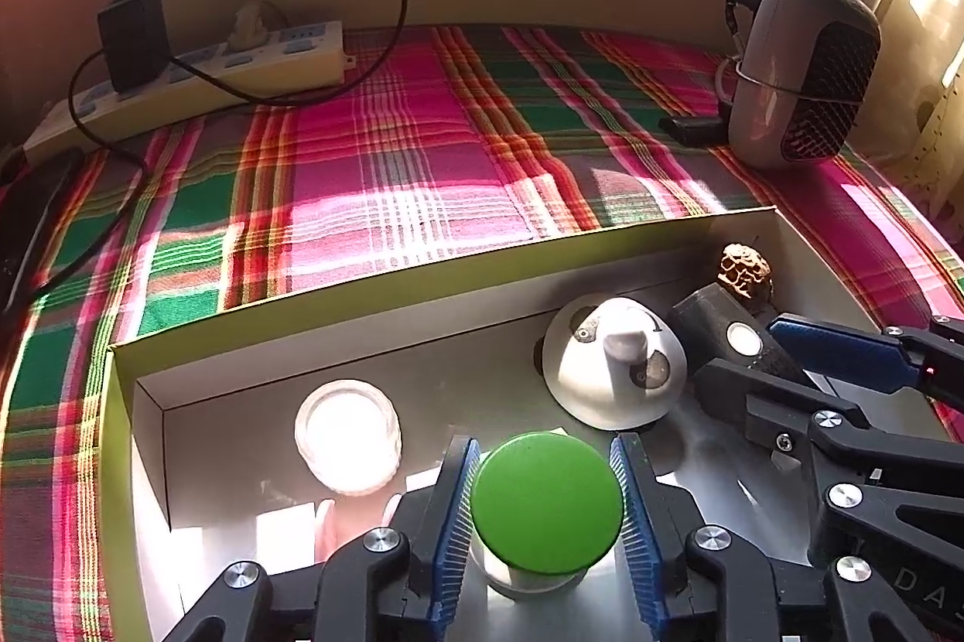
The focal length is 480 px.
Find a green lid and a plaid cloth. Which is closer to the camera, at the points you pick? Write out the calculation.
Green lid: pixel (545, 498), depth ≈ 9.5 cm
Plaid cloth: pixel (485, 138), depth ≈ 23.7 cm
Compare the depths: 9.5 < 23.7
Answer: green lid
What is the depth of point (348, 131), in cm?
22.2
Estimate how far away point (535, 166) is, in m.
0.227
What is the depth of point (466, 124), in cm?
24.3
